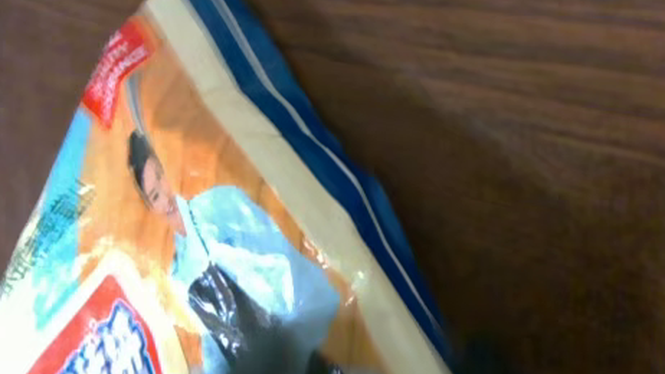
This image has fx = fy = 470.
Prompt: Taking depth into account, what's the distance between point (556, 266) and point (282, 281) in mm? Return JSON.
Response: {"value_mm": 53}

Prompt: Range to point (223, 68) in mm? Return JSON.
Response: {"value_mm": 104}

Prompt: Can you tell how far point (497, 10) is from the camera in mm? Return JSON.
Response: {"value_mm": 94}

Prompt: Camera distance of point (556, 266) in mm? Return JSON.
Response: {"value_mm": 89}

